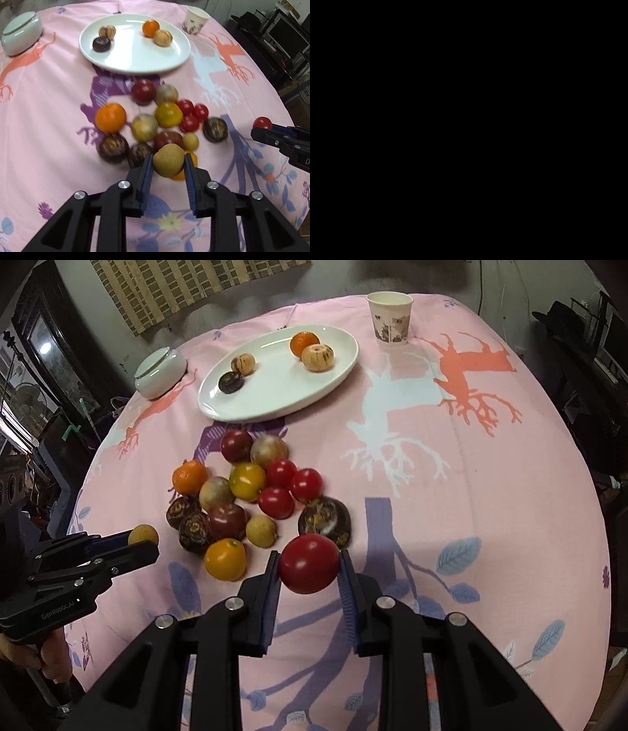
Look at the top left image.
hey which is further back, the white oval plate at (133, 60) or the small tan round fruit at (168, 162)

Probably the white oval plate.

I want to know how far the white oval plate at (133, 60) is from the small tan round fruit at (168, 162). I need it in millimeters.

It's about 247 mm.

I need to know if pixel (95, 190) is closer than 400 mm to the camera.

Yes.

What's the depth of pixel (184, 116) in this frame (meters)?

I'd say 0.236 m.

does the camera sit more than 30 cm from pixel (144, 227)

No.

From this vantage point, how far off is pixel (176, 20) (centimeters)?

41.3 cm, roughly.

